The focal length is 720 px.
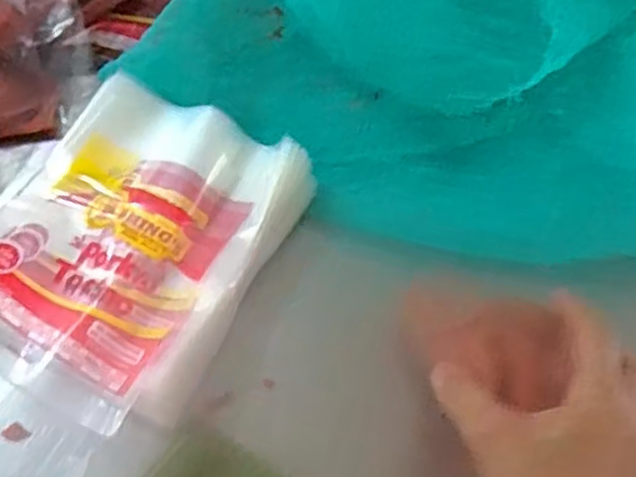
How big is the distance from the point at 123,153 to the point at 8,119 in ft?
0.33

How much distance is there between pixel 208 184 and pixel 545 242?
0.21 m

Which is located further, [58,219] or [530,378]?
[58,219]

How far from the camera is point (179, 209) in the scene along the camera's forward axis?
433 mm

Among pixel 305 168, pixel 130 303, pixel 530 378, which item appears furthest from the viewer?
pixel 305 168

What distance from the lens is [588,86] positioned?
0.45 meters

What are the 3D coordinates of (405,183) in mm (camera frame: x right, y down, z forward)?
(57, -36, 469)

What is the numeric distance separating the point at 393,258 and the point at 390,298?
0.090 feet

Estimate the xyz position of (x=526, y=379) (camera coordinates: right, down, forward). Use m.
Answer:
(0.098, 0.066, 0.341)

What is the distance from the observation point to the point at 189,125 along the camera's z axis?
467 millimetres

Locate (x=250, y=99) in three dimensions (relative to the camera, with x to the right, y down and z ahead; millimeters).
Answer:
(-45, -93, 482)

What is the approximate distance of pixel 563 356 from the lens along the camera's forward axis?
0.34 meters

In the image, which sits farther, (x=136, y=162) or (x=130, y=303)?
(x=136, y=162)

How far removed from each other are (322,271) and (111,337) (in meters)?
0.14

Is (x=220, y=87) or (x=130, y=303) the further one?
(x=220, y=87)

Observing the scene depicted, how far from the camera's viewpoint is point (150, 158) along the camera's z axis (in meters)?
0.46

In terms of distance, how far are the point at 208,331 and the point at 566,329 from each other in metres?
0.19

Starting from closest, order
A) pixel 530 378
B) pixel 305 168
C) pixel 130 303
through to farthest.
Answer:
pixel 530 378
pixel 130 303
pixel 305 168

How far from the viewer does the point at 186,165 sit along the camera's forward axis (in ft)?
1.50

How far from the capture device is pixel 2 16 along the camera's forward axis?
0.49 m

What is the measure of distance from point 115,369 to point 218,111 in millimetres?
183

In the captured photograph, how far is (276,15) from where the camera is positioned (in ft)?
1.54

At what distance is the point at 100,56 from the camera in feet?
1.70
